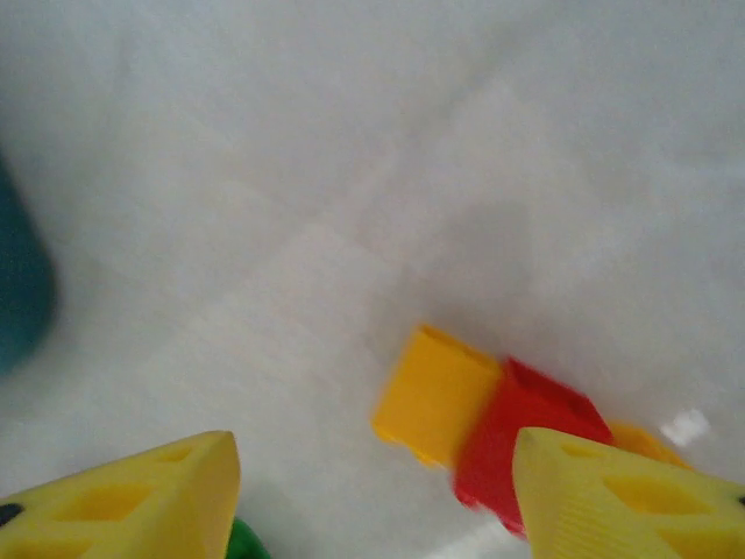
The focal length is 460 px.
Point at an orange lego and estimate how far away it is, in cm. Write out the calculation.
Location: (437, 390)
Opposite edges: (409, 448), (462, 342)
Apparent size = sqrt((462 - 409)^2 + (448 - 342)^2) = 119 px
Actual size ≈ 4.0 cm
Distance = focal length * actual size / apparent size = 460 * 4.0 / 119 = 15.5 cm
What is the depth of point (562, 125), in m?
0.149
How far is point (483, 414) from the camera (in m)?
0.146
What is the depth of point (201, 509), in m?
0.076
